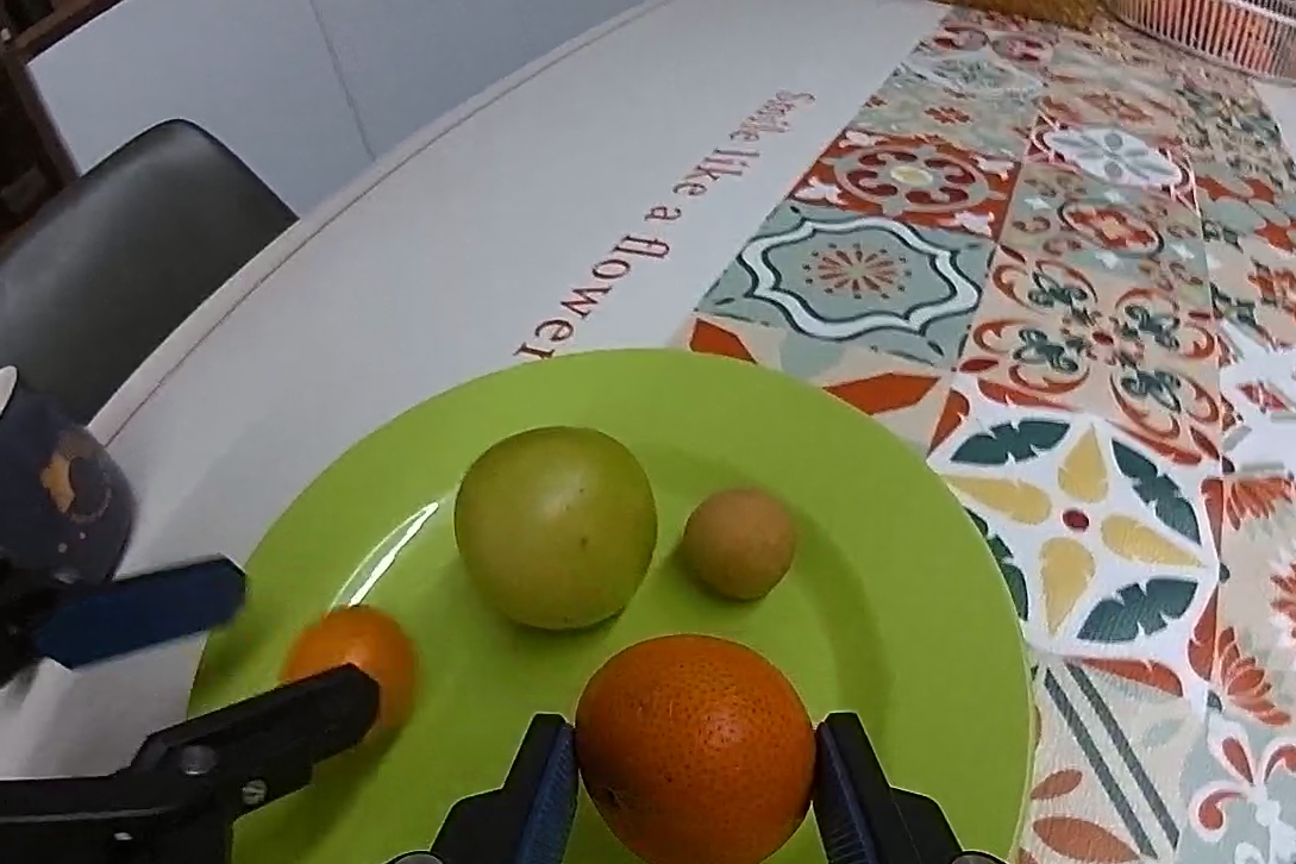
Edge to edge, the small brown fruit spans 1.1 inches.
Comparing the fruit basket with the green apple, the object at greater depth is the fruit basket.
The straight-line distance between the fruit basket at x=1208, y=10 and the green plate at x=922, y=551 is 26.4 inches.
